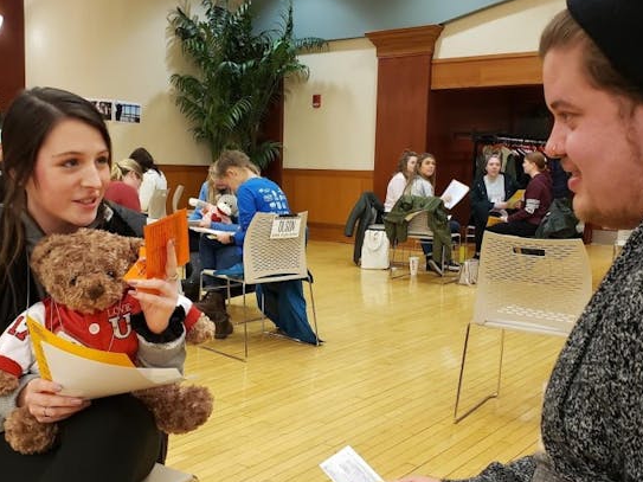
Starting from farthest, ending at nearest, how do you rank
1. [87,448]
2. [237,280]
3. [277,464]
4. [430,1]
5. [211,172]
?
[430,1] → [211,172] → [237,280] → [277,464] → [87,448]

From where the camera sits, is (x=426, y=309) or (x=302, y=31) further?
(x=302, y=31)

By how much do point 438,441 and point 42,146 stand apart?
2278mm

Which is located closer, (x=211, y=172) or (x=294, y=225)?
(x=294, y=225)

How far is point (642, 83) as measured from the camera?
716mm

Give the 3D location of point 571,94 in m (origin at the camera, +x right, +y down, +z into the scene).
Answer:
(0.29, -0.17, 0.79)

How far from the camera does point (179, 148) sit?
11.1 metres

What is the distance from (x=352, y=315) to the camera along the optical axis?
18.5ft

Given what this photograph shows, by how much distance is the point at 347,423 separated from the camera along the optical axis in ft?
10.8

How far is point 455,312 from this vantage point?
5.90m

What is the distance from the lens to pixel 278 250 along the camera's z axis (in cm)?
446

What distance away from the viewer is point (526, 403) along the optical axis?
144 inches

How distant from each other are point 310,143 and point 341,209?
49.2 inches

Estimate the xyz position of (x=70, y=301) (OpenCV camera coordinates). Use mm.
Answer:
(-483, 116, 1302)

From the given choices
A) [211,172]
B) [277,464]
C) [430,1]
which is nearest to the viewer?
[277,464]

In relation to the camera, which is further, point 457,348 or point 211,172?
point 211,172

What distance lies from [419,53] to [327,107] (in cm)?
181

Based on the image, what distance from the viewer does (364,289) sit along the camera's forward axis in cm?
686

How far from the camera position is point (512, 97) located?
11897 millimetres

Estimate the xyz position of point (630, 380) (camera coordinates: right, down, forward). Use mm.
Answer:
(306, 139, 673)

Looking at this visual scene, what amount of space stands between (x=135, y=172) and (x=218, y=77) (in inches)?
203

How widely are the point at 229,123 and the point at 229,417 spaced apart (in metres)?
7.78

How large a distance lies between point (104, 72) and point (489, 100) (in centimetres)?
621
